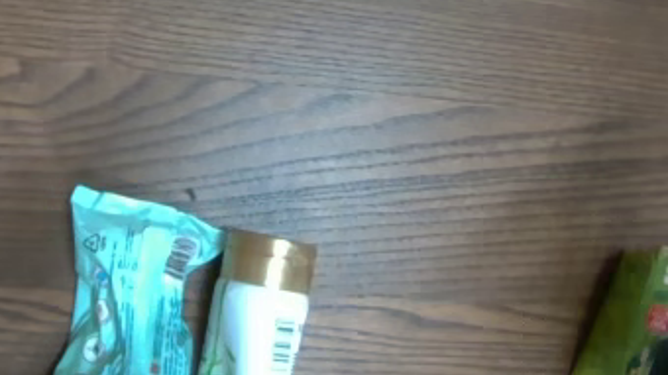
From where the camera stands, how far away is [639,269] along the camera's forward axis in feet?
1.281

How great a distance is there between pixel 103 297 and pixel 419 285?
178 millimetres

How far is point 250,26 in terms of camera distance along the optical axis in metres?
0.365

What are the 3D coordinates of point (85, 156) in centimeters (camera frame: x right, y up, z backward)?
(-13.5, 1.7, -33.8)

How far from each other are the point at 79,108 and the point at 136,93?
3.2cm

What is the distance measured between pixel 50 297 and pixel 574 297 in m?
0.308

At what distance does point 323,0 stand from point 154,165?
139 mm

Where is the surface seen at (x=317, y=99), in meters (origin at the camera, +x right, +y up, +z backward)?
(-0.010, 0.052, -0.372)

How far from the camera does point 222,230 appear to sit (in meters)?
0.346

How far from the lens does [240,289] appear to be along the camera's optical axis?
12.21 inches

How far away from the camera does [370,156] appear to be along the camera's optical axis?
0.378 metres

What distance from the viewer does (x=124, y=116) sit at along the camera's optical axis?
344 millimetres

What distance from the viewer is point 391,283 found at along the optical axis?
1.238ft

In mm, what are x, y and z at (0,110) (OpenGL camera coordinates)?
(-178, 41, -328)

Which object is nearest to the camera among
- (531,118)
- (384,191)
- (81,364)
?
(81,364)

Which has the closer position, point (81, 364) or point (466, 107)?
point (81, 364)

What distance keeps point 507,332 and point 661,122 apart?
0.576 ft

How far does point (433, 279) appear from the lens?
0.384 metres

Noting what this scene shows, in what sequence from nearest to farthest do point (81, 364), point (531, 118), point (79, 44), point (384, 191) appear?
1. point (81, 364)
2. point (79, 44)
3. point (384, 191)
4. point (531, 118)

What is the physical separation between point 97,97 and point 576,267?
1.001ft

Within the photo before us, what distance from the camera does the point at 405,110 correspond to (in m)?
0.386

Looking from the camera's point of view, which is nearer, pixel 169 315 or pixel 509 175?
pixel 169 315

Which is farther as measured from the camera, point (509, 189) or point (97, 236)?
point (509, 189)
